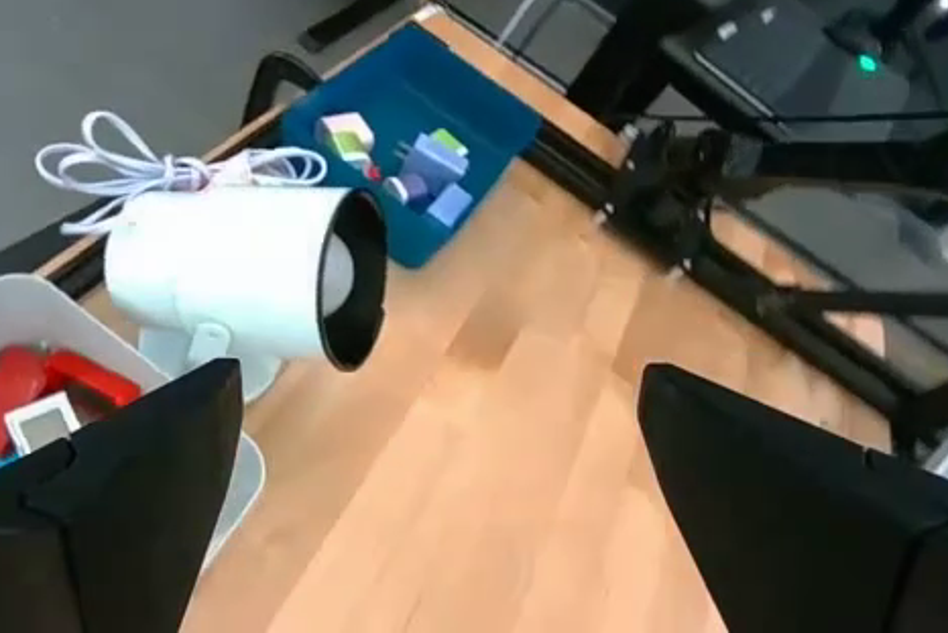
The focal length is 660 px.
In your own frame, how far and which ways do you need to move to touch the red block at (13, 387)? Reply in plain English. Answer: 23.3 cm to the left, 14.6 cm down and 25.3 cm forward from the fingertips.
